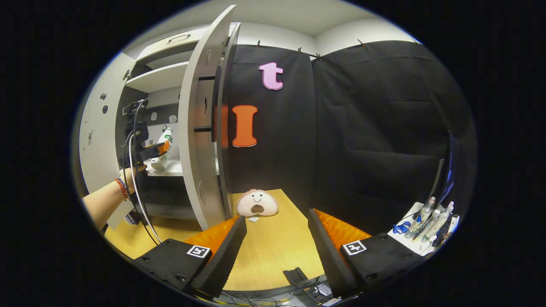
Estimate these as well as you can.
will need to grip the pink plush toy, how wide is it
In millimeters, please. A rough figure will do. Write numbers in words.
Two hundred six millimetres.
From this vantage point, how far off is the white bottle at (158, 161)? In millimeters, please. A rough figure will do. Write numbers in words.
Three hundred forty-five millimetres.
